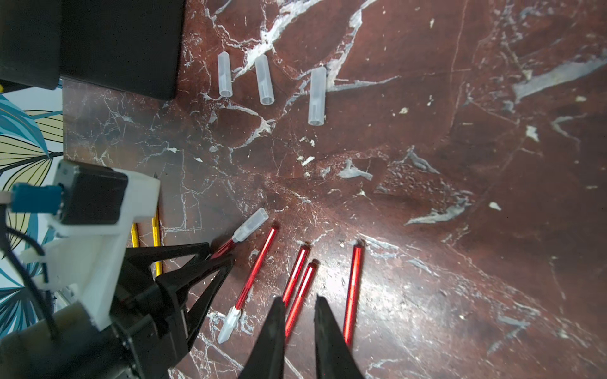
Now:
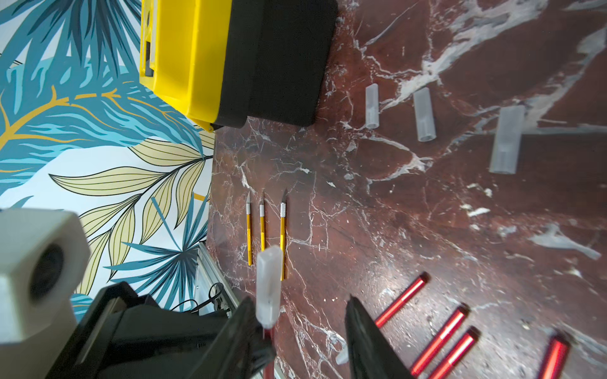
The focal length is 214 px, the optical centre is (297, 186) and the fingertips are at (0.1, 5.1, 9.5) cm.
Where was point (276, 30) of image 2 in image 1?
out of view
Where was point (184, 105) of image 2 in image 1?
out of view
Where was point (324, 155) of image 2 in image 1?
[189, 130]
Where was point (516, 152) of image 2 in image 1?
[322, 105]
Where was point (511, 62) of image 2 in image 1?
[316, 33]
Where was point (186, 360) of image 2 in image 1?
out of view
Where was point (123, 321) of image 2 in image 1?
out of view
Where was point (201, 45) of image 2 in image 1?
out of view
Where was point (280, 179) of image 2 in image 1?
[148, 164]
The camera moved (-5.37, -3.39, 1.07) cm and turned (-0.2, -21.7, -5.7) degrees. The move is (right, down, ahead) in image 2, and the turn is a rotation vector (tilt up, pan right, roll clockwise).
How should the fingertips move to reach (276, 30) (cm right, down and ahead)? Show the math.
Match in image 1: out of view, so can't triangulate
Estimated depth ≈ 21.2 cm
Right of the camera ≈ -2.1 cm
Down from the camera ≈ -14.5 cm
From the fingertips = (right, down, depth) - fingertips = (-2.1, -14.5, 21.2) - (0.1, 5.1, 9.5) = (-2.2, -19.6, 11.7) cm
Would closing now pinch that exact spot? no
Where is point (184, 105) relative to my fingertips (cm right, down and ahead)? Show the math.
Match in image 1: out of view, so can't triangulate
Estimated depth ≈ 19.5 cm
Right of the camera ≈ -10.4 cm
Down from the camera ≈ -6.9 cm
From the fingertips = (right, down, depth) - fingertips = (-10.4, -6.9, 19.5) - (0.1, 5.1, 9.5) = (-10.5, -12.0, 10.0) cm
Would closing now pinch that exact spot? no
